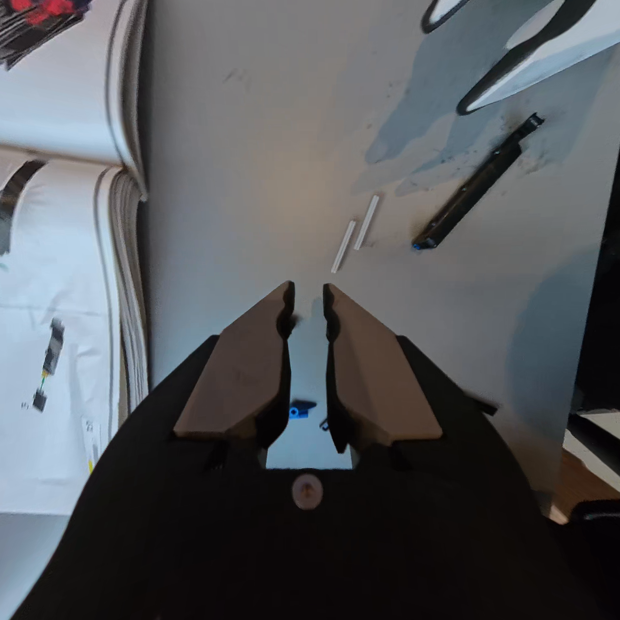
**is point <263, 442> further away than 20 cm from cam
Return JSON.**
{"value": false}

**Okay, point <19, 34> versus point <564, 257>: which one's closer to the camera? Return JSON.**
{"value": "point <19, 34>"}

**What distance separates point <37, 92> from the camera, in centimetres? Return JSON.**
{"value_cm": 13.7}

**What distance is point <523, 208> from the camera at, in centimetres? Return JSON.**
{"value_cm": 19.7}

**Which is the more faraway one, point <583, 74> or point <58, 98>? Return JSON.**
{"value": "point <583, 74>"}

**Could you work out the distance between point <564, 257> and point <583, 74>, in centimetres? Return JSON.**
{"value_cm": 12.6}

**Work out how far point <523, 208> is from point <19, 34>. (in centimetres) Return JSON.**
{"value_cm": 32.4}

